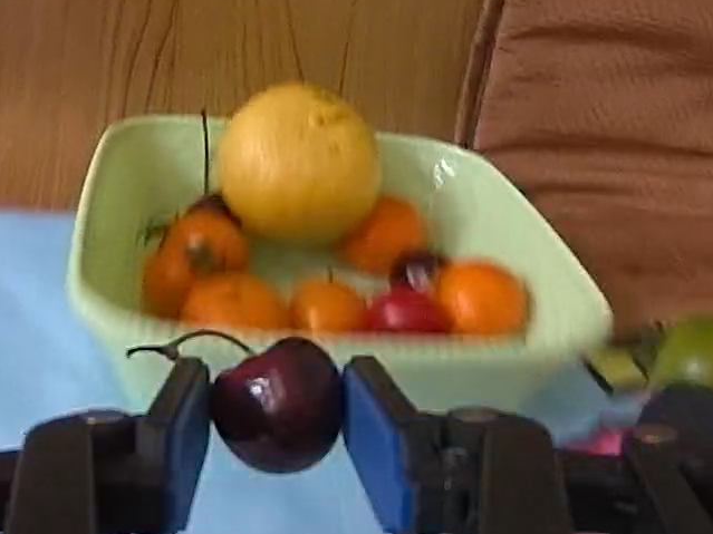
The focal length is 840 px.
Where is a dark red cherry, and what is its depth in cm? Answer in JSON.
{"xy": [276, 411], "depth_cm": 14.3}
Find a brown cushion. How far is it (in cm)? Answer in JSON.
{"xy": [703, 77], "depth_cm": 46.3}
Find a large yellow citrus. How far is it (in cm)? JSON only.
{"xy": [298, 161], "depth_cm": 32.4}
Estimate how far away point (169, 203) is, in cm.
36.8
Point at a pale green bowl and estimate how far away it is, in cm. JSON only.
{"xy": [558, 283], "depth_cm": 29.2}
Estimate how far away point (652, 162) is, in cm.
47.4
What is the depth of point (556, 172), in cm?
45.7
